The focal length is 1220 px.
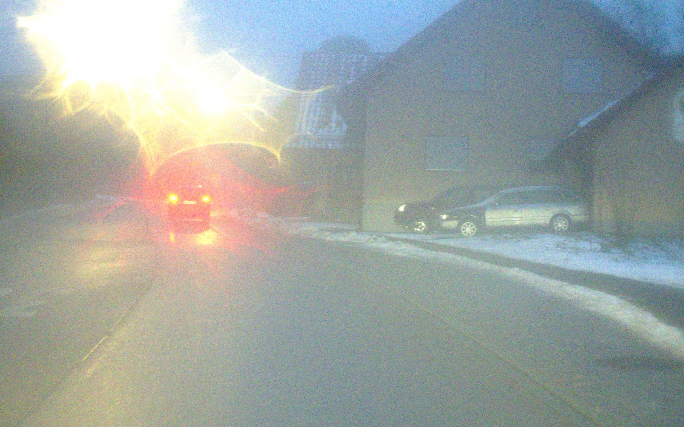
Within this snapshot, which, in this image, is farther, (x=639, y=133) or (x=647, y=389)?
(x=639, y=133)

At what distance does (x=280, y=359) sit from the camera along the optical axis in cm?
1121

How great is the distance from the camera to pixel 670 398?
915 centimetres

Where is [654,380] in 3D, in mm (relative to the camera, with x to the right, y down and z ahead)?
(2600, 1404, 10085)

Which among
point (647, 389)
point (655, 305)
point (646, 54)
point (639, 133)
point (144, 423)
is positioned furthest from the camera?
point (646, 54)

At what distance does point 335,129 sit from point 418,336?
3654cm

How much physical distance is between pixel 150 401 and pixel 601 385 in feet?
11.7

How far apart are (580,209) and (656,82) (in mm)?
7698

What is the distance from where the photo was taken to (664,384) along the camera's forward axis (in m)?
9.84

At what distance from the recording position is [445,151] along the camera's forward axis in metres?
41.4

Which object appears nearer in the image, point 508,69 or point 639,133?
point 639,133

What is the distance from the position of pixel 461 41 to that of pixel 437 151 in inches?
150

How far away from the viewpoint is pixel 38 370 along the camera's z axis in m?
10.5

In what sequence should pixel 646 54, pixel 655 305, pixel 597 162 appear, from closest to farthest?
pixel 655 305 → pixel 597 162 → pixel 646 54

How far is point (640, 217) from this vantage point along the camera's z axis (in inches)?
1370

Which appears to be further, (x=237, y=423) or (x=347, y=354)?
(x=347, y=354)

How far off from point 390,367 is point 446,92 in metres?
31.3

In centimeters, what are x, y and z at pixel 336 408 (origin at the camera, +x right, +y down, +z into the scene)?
(-2, 144, 887)

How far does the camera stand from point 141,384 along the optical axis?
383 inches

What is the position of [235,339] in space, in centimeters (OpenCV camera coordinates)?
(-107, 134, 1262)

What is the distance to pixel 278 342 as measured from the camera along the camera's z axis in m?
12.5

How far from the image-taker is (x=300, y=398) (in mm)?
9124

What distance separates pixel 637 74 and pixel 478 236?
31.3 ft
